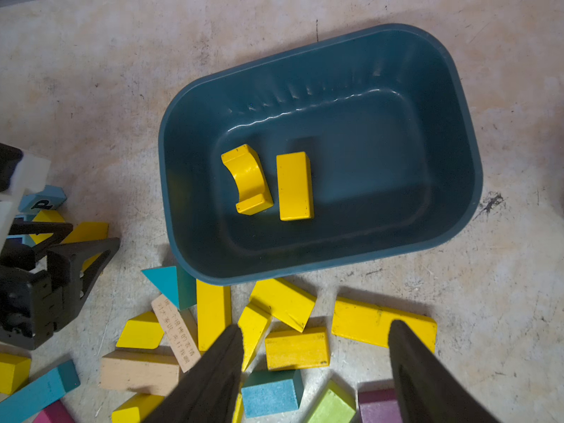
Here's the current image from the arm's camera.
- Which one is the better candidate to be covered up by placing the other over it, the dark teal rectangular plastic bin seen at (375, 165) or the flat yellow brick seen at (294, 187)?
- The flat yellow brick.
- When sorting by increasing size, is it an error if the dark teal rectangular plastic bin seen at (375, 165) comes later than the flat yellow brick seen at (294, 187)?
- No.
- After spinning the image a full circle, would the dark teal rectangular plastic bin seen at (375, 165) lie left or right of centre?
- Right.
- If the dark teal rectangular plastic bin seen at (375, 165) were slid straight up to the top edge of the photo, would it still be in the right half?
- Yes.
